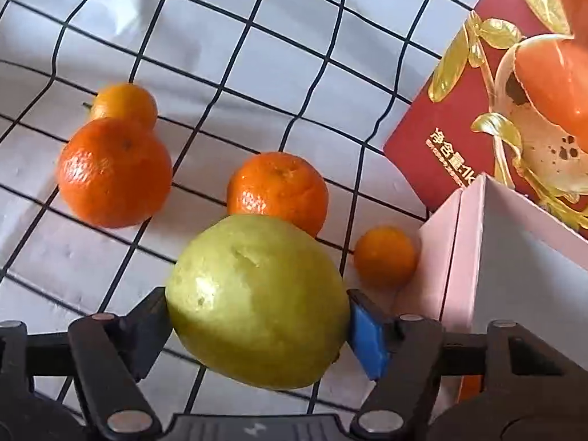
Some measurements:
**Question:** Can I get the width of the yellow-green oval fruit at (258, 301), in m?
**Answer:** 0.053

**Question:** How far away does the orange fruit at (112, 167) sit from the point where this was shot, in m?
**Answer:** 0.162

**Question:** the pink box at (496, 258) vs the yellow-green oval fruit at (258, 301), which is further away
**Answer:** pink box

